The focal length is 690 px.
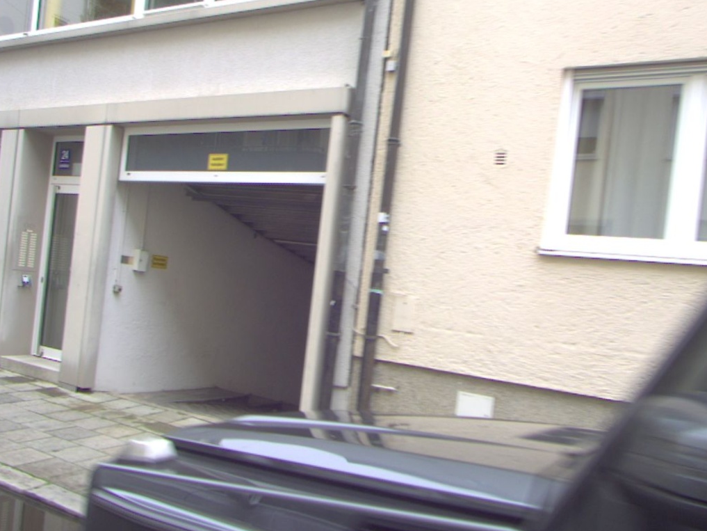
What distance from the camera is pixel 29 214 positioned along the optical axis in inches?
339

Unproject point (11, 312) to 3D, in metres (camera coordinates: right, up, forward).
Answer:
(-4.22, -0.58, 8.49)

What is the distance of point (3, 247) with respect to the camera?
8.54 meters

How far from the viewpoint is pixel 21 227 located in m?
8.55

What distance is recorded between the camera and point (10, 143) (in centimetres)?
862

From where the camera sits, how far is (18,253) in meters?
8.51

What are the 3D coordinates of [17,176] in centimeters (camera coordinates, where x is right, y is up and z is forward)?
(-411, 102, 852)

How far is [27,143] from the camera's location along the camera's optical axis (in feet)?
28.0

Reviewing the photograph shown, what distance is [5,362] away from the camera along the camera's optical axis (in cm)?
834

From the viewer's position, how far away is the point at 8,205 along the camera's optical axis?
856cm

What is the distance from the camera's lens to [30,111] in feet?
27.6

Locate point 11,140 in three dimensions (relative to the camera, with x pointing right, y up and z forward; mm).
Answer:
(-4207, 1444, 8611)
